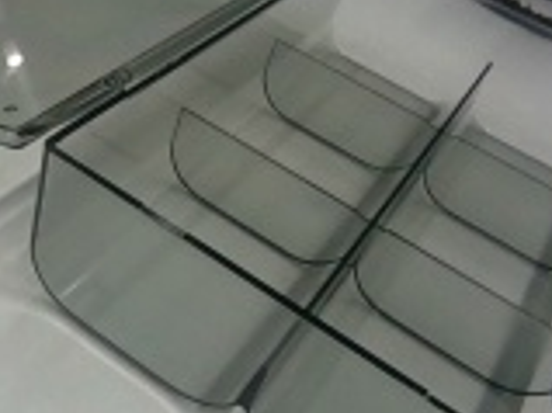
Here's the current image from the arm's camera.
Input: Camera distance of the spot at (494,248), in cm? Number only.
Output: 25.5
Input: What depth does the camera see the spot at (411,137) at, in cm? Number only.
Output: 28.5
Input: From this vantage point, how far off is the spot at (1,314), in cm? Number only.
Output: 17.0
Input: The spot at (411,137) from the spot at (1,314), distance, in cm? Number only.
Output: 16.8
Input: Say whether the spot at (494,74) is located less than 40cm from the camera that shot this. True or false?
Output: True
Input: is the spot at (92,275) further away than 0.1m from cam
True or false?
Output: True
